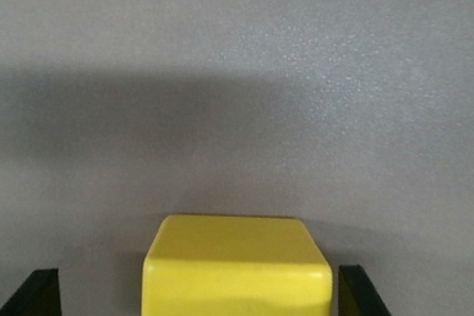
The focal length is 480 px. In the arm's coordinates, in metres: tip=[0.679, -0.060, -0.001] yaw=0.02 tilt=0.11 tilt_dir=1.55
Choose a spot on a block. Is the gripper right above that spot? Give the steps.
Block: pixel (237, 298)
Going straight down, the gripper lands at: (199, 276)
Error right in the picture ≈ 0.012 m
Error up in the picture ≈ 0.009 m (measured parallel to the ground, though from here the point appears below the landing spot)
Picture right, in the arm's axes = (cos(yaw), sin(yaw)) = (cos(0.02), sin(0.02)) = (1.000, 0.020)
Picture up, in the arm's axes = (-sin(yaw), cos(yaw)) = (-0.020, 1.000)
Move = error right · picture right + error up · picture up = 0.012 · (1.000, 0.020) + 0.009 · (-0.020, 1.000) = (0.012, 0.009) m
New position = tip + move = (0.679, -0.060) + (0.012, 0.009) = (0.691, -0.051) m
Distance to move = √(0.012² + 0.009²) = 0.015 m
Lined up (within 0.02 m)? 0.015 < 0.02, so yes
